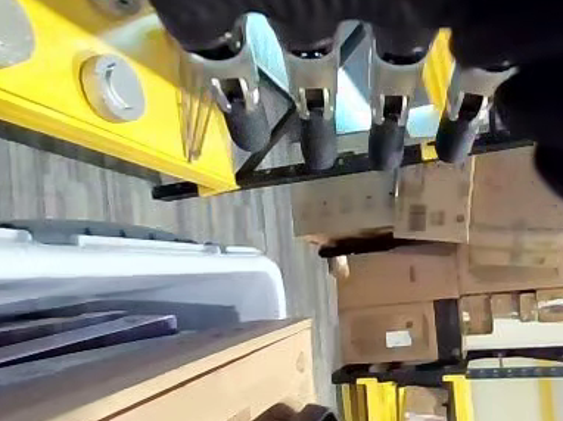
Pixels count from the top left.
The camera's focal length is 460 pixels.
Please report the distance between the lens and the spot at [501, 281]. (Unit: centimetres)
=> 157.7 cm.
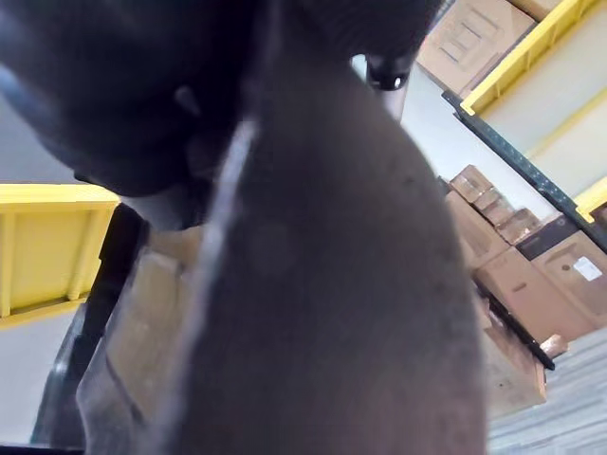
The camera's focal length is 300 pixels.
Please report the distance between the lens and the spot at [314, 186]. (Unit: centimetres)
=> 6.5 cm.
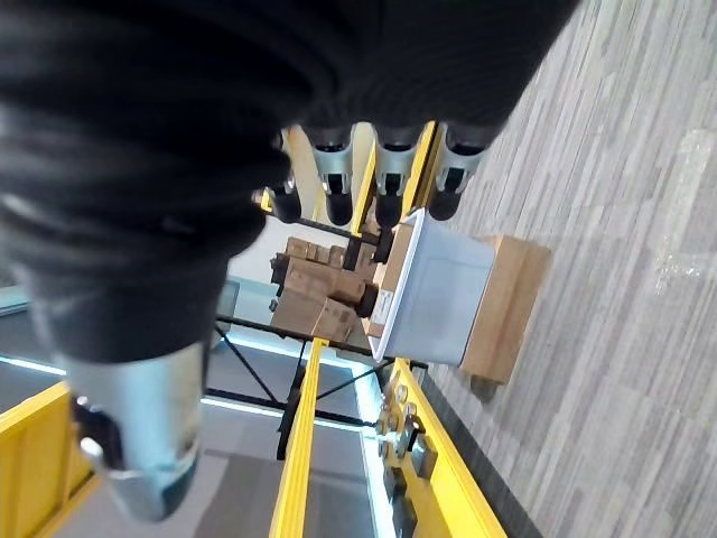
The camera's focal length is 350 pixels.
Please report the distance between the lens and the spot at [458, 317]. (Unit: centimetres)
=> 114.3 cm.
